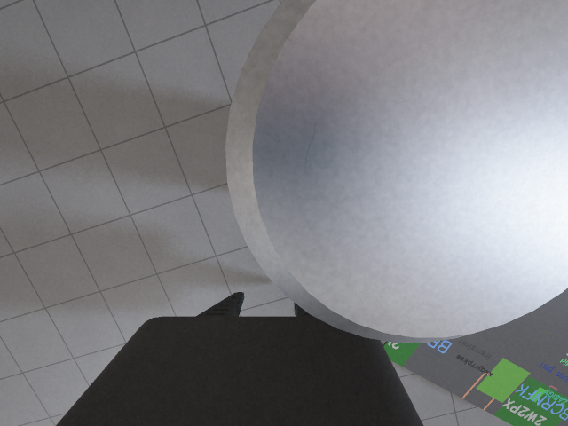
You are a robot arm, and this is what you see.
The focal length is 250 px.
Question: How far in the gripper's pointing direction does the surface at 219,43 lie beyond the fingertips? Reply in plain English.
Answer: It's 19 millimeters.

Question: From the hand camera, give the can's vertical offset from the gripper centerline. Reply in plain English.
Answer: Estimate: 87 millimeters up.

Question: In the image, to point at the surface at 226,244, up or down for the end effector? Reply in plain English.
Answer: That's a move up.

